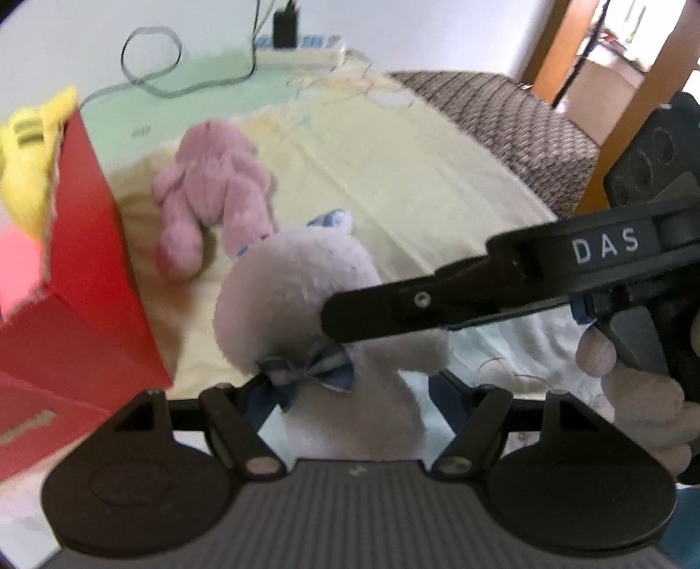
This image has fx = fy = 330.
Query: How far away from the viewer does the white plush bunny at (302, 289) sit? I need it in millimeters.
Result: approx. 115 millimeters
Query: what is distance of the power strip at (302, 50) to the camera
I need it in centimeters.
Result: approx. 39.4 centimeters
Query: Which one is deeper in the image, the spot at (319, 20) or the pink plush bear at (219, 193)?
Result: the spot at (319, 20)
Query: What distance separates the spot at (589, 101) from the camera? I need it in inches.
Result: approx. 59.5 inches
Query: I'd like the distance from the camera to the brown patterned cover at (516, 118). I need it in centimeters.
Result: approx. 71.0 centimeters
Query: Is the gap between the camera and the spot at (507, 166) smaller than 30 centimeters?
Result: no
